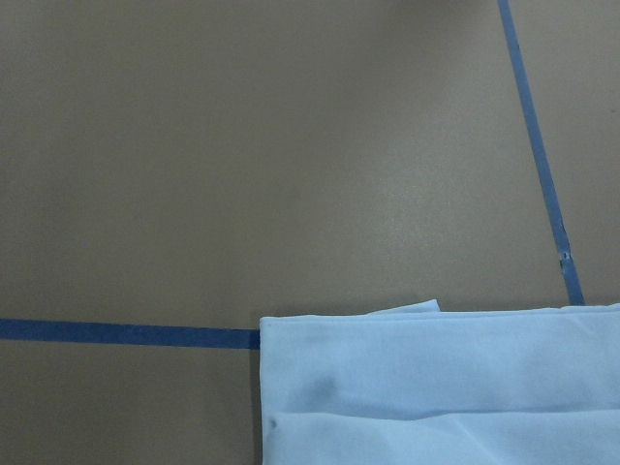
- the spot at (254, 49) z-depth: 31.6 centimeters.
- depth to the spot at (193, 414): 21.6 centimeters.
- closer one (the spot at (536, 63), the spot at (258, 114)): The spot at (258, 114).
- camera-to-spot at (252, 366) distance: 22.8 centimeters.
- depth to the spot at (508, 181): 30.3 centimeters.
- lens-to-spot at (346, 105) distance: 30.9 centimeters.
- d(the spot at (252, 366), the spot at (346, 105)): 18.3 centimeters.
